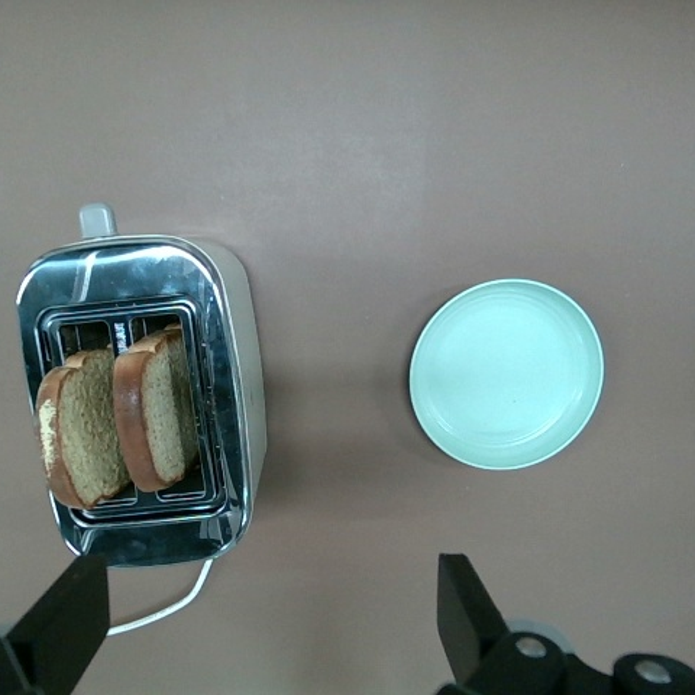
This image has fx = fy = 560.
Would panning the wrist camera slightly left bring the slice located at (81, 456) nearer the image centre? yes
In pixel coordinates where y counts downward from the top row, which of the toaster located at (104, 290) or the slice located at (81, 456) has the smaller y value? the toaster
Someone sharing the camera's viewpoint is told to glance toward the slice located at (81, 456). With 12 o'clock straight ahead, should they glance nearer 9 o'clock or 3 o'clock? 9 o'clock
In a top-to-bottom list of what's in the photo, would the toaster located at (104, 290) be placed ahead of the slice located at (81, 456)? yes
